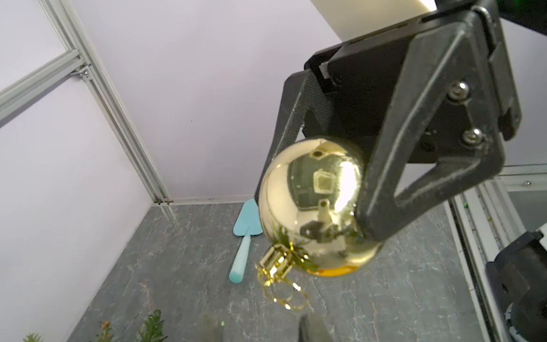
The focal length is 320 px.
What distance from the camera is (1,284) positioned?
0.523 m

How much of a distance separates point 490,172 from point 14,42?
2.402 feet

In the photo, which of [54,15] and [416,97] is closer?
[416,97]

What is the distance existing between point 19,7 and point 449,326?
0.882 meters

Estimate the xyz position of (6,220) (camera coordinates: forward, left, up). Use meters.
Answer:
(0.533, 0.466, -0.081)

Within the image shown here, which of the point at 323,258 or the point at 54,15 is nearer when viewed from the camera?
the point at 323,258

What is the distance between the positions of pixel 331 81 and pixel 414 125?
61 mm

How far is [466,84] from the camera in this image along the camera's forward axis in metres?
0.118

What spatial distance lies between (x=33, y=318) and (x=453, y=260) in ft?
2.446

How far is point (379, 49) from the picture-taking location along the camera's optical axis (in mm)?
137

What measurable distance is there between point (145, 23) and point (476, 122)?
65.3 centimetres

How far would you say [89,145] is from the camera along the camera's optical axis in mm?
702

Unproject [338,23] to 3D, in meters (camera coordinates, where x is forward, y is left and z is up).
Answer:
(0.146, -0.029, 0.064)

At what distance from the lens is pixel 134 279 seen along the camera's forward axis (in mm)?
684

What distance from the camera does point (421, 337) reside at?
48.3 centimetres

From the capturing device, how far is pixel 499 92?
129 millimetres

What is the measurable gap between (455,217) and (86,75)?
2.710 feet

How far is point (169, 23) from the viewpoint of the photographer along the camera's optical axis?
610mm

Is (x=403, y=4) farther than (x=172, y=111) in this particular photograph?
No

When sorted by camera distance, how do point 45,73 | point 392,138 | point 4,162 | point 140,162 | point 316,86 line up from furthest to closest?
point 140,162
point 45,73
point 4,162
point 316,86
point 392,138

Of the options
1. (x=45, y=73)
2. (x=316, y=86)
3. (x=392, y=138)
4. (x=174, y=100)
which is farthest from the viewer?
(x=174, y=100)

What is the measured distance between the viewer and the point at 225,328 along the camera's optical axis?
0.556m

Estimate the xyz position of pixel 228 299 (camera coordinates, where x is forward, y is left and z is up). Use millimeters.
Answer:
(596, 84, -219)
